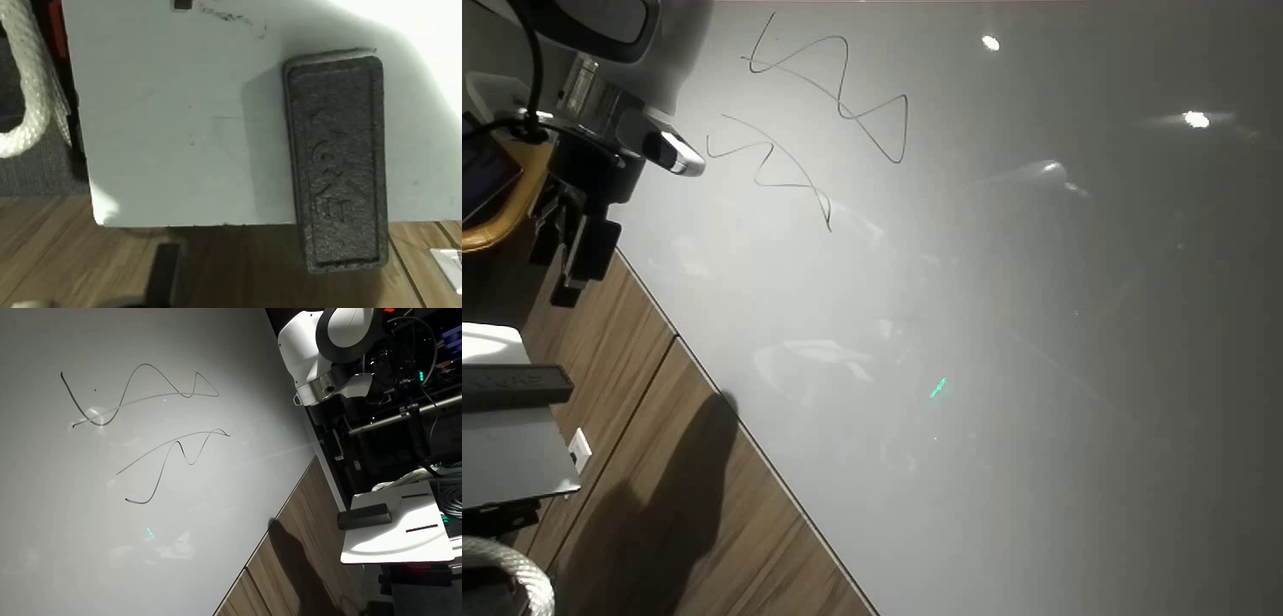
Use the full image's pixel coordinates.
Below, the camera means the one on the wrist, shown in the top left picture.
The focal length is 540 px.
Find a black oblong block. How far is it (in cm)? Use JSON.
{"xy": [336, 161], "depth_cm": 30.4}
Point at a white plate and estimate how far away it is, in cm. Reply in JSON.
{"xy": [177, 123], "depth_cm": 32.6}
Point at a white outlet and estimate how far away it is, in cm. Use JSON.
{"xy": [454, 268], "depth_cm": 85.3}
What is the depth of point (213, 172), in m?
0.335
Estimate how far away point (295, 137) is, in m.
0.301
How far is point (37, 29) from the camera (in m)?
0.336
